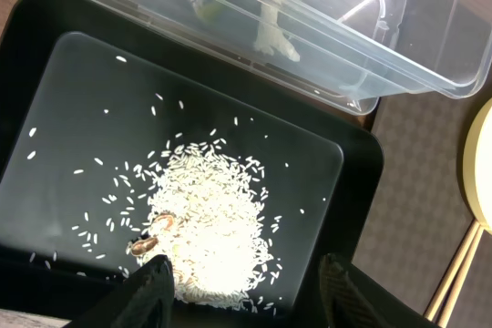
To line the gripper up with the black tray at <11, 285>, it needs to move 148 millimetres left.
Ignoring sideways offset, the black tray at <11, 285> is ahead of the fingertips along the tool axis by 63 millimetres.
